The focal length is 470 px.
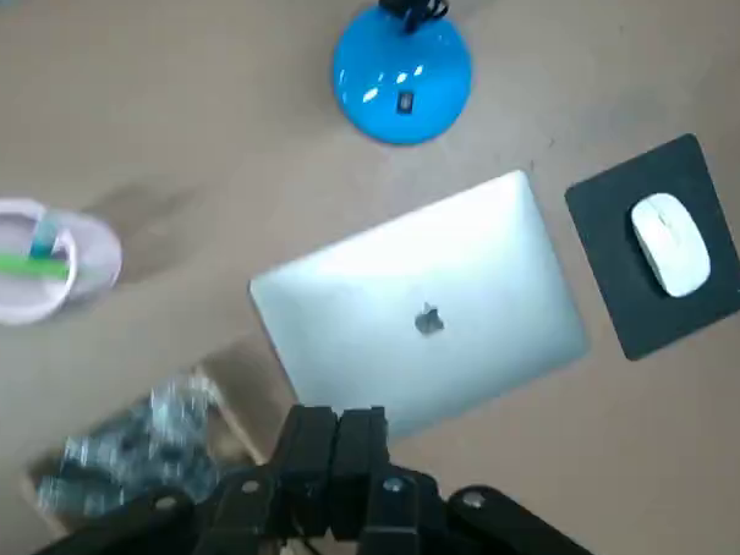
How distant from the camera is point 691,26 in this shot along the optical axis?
1.670 feet

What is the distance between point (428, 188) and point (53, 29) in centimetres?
38.8

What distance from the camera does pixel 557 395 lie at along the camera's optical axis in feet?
1.694

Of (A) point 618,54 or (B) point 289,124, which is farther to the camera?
(A) point 618,54

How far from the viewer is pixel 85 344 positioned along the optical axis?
46.2 cm

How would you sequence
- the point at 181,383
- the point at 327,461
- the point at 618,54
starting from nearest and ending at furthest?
the point at 327,461, the point at 181,383, the point at 618,54

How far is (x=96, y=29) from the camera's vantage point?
0.447m

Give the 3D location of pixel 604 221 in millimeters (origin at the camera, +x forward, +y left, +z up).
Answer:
(511, -254, 60)

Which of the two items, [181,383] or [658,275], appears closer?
[181,383]

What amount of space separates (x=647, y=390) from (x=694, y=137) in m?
0.284

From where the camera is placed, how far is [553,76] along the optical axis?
49.7cm

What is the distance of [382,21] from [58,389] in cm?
48.2

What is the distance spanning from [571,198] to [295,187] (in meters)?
0.292

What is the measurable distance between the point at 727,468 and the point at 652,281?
24.1 cm

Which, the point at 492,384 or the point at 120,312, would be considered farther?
the point at 492,384

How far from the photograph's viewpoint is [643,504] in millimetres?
534

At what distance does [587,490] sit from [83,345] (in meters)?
0.560

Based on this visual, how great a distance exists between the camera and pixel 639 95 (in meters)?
0.507

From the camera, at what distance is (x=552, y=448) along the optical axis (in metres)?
0.519

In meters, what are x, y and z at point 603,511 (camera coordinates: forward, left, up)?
(0.530, -0.265, -0.266)

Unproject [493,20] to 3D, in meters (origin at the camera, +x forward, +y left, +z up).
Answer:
(0.487, -0.127, 0.264)

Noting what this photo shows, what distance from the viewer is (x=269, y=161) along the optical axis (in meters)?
0.471

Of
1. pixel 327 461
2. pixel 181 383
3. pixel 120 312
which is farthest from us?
pixel 120 312
